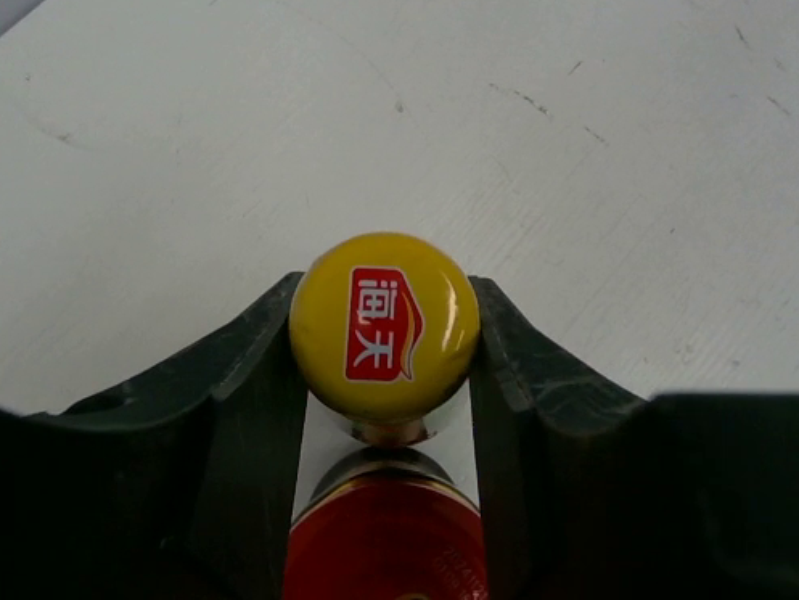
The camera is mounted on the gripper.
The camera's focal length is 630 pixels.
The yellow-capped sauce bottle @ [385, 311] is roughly 34 millimetres across.
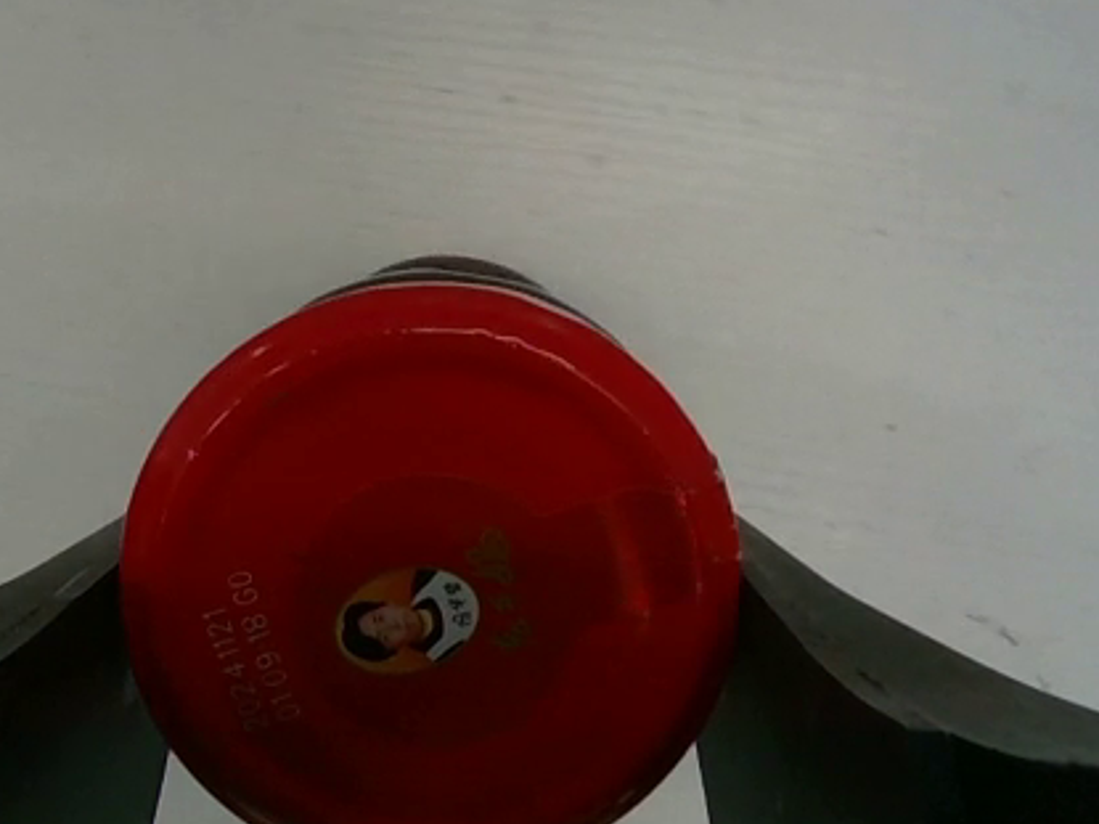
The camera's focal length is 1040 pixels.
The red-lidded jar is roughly 65 millimetres across.
